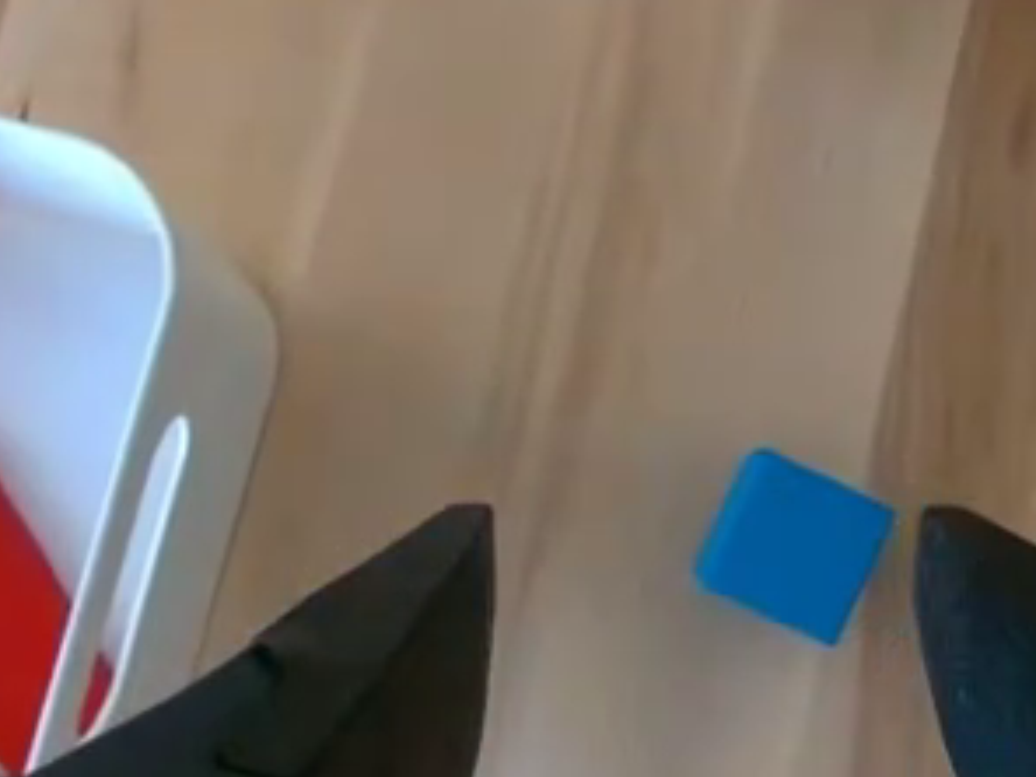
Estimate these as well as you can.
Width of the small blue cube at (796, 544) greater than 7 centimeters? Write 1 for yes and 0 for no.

0

